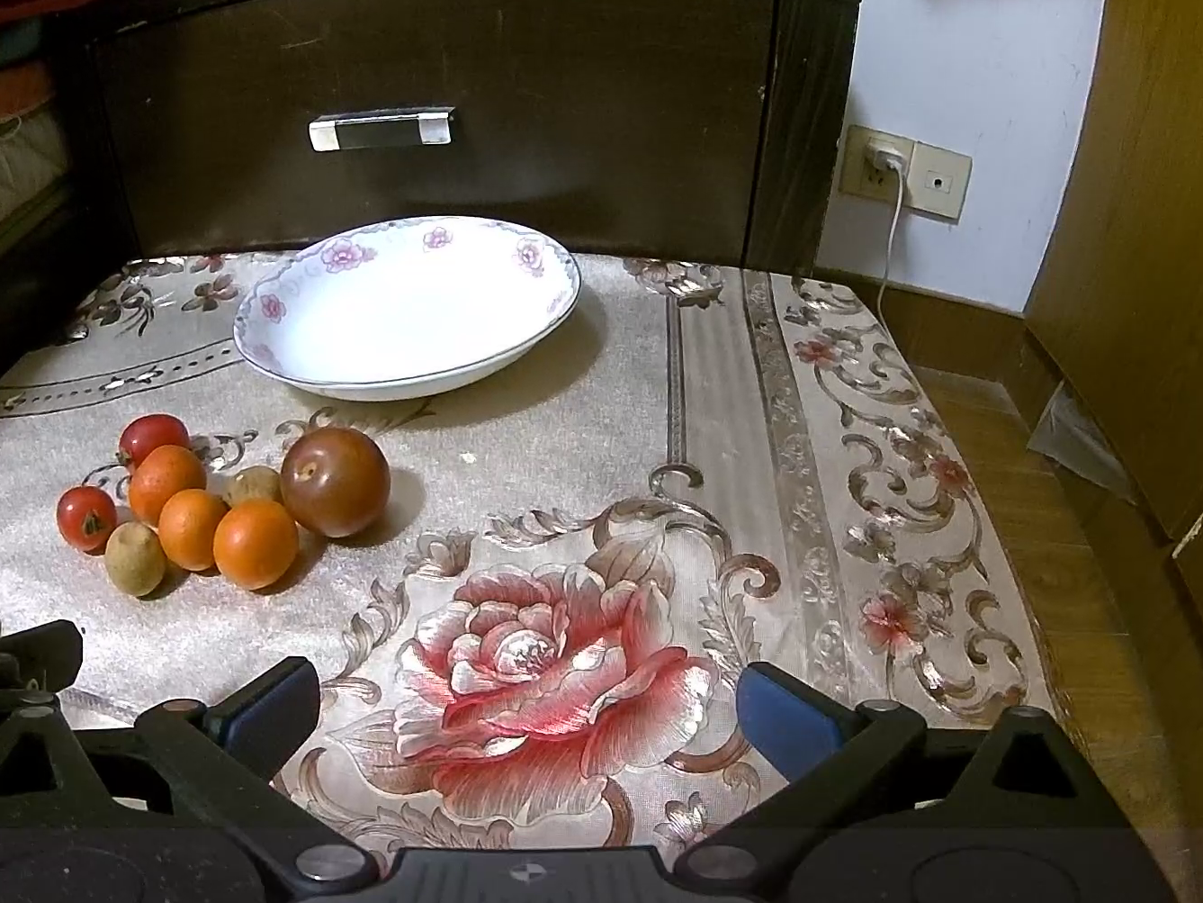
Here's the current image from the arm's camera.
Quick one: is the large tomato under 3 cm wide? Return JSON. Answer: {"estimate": false}
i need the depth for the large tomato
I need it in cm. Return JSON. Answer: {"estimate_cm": 23.0}
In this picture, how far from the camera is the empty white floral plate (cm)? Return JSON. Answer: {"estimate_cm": 36.1}
